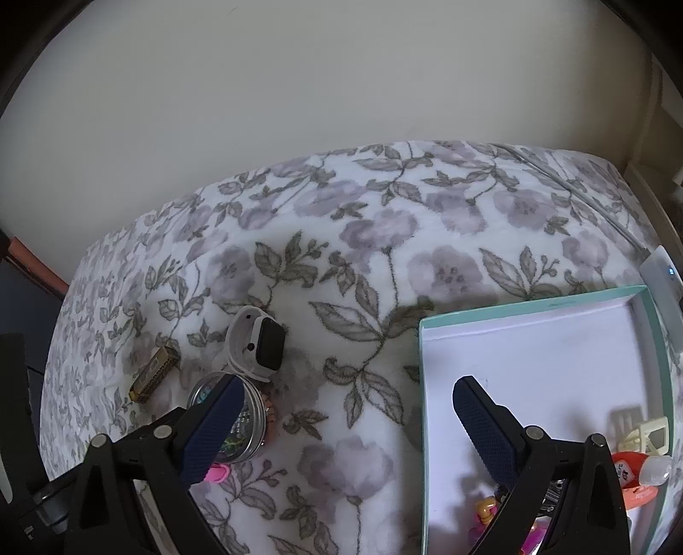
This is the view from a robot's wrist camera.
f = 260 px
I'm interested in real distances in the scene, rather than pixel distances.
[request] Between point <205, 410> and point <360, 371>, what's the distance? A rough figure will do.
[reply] 123mm.
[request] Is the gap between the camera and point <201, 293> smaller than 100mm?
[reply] No.
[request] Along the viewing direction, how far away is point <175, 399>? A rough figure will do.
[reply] 207mm.
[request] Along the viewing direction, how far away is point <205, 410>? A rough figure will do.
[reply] 77mm.
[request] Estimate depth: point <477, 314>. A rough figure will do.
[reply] 154mm.
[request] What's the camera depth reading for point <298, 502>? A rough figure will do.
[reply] 147mm.
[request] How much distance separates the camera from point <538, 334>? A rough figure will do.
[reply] 158mm.
